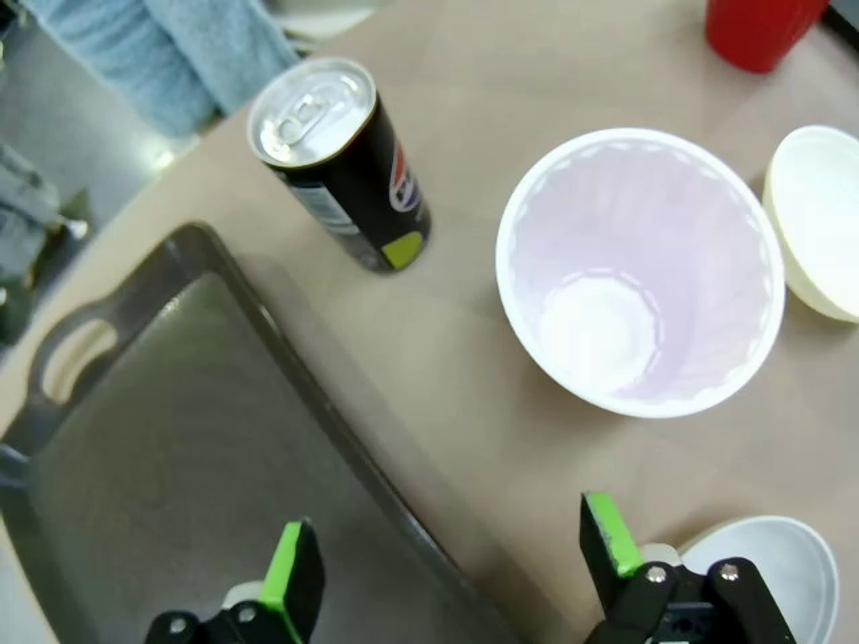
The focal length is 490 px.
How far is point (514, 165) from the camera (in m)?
0.265
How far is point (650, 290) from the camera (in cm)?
23.2
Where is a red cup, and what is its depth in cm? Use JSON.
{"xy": [753, 34], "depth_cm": 21.9}
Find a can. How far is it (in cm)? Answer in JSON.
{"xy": [320, 128], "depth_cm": 15.8}
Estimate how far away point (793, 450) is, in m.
0.205
